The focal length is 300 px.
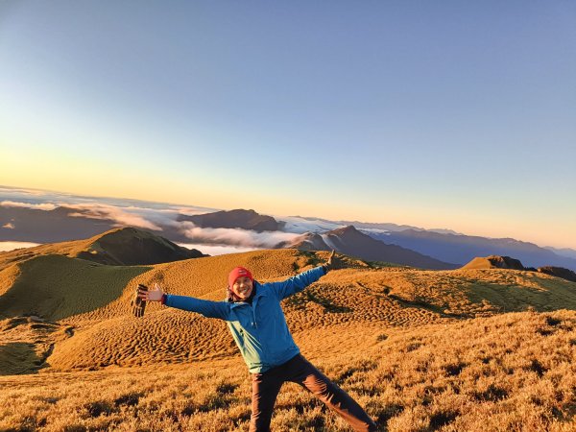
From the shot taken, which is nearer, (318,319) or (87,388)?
(87,388)

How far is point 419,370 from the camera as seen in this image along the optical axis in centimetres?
859

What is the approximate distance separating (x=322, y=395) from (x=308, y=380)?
0.28m

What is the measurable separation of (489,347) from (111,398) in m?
11.2

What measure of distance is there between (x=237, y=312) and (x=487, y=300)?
37516 millimetres

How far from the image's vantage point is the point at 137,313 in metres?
4.50

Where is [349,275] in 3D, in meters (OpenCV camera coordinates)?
(9.33, 8.90, 44.97)

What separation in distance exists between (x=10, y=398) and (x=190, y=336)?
16.9 meters

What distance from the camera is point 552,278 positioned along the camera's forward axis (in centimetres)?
4822

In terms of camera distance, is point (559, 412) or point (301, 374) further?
point (559, 412)

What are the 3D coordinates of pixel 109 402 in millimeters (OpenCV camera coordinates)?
(-4497, 4715, 7535)

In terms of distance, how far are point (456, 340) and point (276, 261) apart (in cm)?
5407

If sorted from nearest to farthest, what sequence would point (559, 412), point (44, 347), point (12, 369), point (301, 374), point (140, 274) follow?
point (301, 374) → point (559, 412) → point (12, 369) → point (44, 347) → point (140, 274)

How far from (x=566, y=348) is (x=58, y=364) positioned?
1190 inches

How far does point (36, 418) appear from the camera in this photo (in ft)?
22.1

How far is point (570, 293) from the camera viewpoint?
40969mm

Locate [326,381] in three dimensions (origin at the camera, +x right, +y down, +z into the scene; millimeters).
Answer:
(584, 2489, 4484)

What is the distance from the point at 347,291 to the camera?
1334 inches

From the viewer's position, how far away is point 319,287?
113ft

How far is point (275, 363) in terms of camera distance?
434 centimetres

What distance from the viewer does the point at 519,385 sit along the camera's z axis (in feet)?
22.3

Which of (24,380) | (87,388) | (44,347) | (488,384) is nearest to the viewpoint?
(488,384)

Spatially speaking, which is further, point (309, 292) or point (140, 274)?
point (140, 274)
